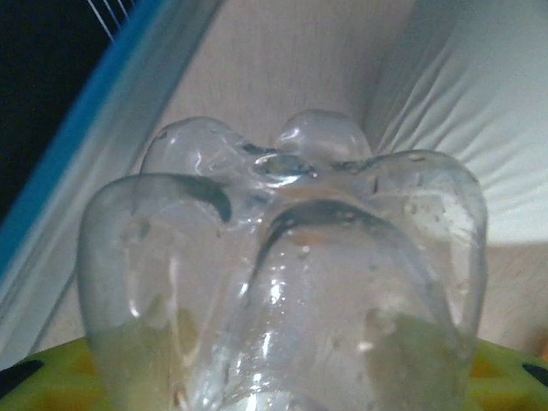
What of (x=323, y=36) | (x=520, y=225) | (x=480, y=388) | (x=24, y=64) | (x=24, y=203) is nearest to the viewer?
(x=480, y=388)

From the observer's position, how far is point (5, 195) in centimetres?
34.0

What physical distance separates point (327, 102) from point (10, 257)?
0.375 m

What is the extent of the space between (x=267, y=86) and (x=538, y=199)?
282mm

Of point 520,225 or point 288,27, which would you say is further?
point 288,27

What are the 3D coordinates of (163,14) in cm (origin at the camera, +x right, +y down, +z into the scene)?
(-14.2, -24.4, 42.6)

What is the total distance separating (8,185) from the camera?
338 mm

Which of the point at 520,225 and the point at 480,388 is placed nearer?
the point at 480,388

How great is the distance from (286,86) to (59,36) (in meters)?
0.237

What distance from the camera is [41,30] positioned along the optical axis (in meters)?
0.311

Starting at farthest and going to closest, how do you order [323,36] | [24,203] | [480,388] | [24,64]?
[323,36] > [24,203] > [24,64] > [480,388]

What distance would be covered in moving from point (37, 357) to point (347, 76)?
1.305 ft

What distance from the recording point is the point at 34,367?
62 millimetres

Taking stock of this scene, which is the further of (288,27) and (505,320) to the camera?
(288,27)

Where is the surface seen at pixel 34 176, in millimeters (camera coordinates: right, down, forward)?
(-261, -32, 363)

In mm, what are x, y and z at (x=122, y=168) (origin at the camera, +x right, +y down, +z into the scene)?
(-162, -40, 360)

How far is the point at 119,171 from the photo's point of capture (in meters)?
0.359

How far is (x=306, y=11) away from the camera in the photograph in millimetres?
414

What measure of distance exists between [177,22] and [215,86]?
0.118 metres

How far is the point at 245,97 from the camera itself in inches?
15.03

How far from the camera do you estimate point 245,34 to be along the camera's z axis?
40.3cm

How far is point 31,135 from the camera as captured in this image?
13.51 inches

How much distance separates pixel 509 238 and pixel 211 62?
1.157 ft
